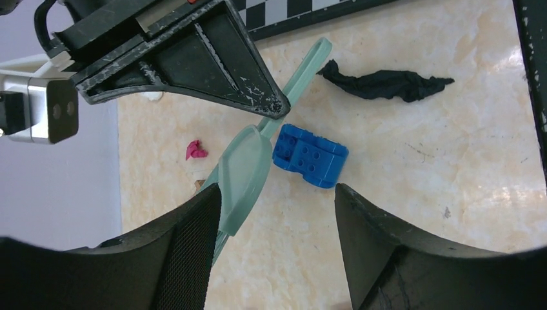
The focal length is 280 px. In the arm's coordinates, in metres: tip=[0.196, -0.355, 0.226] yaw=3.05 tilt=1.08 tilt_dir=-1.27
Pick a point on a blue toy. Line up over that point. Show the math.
Blue toy: at (308, 155)
Going straight down, the gripper lands at: (382, 185)
Error right in the picture ≈ -0.072 m
Error up in the picture ≈ 0.035 m
Picture right, in the arm's axes = (cos(yaw), sin(yaw)) = (cos(3.05), sin(3.05)) = (-0.996, 0.091)
Picture up, in the arm's axes = (-sin(yaw), cos(yaw)) = (-0.091, -0.996)
Move = error right × picture right + error up × picture up = -0.072 × (-0.996, 0.091) + 0.035 × (-0.091, -0.996) = (0.069, -0.041) m
New position = tip + move = (0.196, -0.355) + (0.069, -0.041) = (0.265, -0.396) m
Length of the move = √(0.069² + (-0.041)²) = 0.080 m
Lined up already (within 0.02 m)? 0.080 ≥ 0.02, so no
